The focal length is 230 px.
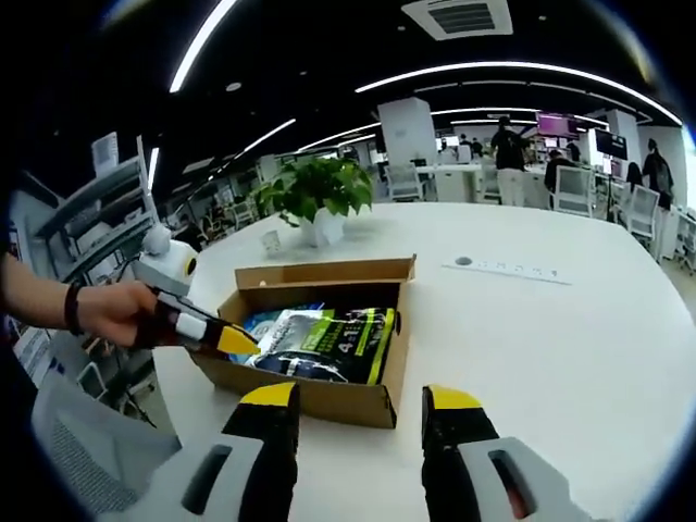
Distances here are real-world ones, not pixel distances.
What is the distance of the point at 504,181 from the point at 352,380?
2.854 meters

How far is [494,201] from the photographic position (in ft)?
8.156

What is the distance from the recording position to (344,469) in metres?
0.169

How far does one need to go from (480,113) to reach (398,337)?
266.86 inches

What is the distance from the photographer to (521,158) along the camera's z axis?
6.074 ft

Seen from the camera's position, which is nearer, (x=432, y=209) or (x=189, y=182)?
(x=432, y=209)

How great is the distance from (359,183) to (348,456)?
2.197 ft

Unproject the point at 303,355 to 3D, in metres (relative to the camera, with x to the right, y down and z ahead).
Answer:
(-0.057, 0.079, 0.228)

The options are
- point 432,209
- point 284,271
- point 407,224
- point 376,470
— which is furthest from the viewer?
point 432,209

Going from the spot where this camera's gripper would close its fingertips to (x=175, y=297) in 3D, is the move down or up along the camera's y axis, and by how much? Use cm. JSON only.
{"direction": "up", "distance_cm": 3.4}

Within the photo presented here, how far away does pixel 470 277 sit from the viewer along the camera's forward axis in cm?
41.3

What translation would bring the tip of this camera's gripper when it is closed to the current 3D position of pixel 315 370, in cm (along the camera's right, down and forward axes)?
(-5.2, 3.2, 7.9)

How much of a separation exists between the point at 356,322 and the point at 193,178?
21.521ft

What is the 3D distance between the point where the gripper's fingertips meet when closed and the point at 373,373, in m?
0.069

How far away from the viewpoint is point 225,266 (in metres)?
0.832

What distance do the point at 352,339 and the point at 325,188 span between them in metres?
0.518

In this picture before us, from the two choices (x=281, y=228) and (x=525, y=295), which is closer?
(x=525, y=295)

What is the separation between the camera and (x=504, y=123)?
1.780 m

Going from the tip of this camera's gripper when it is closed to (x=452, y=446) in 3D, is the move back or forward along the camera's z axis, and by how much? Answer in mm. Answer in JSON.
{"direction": "back", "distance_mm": 74}

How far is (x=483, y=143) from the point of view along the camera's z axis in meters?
4.644

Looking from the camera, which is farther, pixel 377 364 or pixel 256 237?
pixel 256 237

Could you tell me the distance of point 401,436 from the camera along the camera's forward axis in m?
0.192

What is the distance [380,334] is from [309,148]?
21.305 feet

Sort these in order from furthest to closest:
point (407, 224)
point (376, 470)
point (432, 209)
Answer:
point (432, 209) → point (407, 224) → point (376, 470)

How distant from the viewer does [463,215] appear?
771 millimetres

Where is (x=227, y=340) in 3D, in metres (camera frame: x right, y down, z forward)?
(-0.144, 0.067, 0.217)

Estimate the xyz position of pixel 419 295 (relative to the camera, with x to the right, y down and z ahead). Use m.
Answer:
(0.108, 0.028, 0.403)
